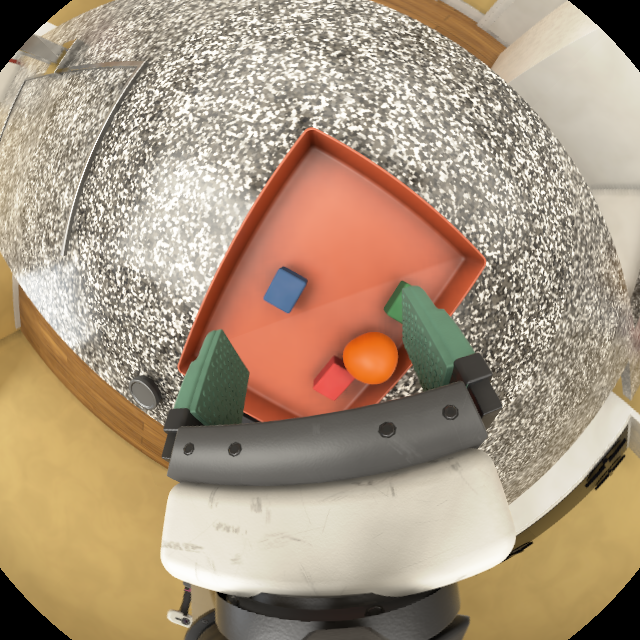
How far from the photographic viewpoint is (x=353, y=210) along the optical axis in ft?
0.769

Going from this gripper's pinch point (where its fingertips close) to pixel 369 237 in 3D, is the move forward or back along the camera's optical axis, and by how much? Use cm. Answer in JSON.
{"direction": "forward", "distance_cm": 11.2}

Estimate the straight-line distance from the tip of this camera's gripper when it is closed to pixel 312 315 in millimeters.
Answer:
142

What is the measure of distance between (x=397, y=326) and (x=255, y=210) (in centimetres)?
19.8

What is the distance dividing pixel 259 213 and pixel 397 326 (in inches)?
7.69

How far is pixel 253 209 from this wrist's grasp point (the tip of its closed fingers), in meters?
0.139

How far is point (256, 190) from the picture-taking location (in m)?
0.231

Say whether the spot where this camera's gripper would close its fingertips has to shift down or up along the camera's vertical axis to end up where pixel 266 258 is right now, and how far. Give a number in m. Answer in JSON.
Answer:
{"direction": "up", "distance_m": 0.075}

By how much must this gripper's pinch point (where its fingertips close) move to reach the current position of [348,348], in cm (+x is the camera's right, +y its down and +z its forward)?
(3.2, 2.1, 12.0)

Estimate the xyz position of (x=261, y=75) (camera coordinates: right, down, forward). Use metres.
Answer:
(-0.070, -0.291, 0.180)

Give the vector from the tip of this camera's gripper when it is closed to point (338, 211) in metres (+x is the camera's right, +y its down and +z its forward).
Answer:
(0.021, -0.121, 0.104)

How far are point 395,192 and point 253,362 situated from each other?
0.834ft

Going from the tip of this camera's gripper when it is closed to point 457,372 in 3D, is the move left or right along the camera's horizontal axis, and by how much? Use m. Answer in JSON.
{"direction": "right", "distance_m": 0.048}

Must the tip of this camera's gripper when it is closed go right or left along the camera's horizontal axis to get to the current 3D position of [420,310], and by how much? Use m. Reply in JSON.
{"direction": "right", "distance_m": 0.045}

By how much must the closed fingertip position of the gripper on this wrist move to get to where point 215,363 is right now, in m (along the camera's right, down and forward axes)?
(-0.048, 0.012, -0.023)

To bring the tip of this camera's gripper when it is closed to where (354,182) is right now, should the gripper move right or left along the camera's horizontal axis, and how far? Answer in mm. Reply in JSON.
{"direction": "right", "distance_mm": 38}

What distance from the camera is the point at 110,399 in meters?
1.557

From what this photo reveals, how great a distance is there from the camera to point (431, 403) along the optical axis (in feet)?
0.194

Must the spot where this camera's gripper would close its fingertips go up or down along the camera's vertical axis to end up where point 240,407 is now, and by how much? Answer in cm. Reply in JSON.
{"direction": "down", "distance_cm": 3.9}

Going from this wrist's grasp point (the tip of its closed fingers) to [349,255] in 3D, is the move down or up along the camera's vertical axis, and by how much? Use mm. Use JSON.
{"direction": "up", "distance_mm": 77}
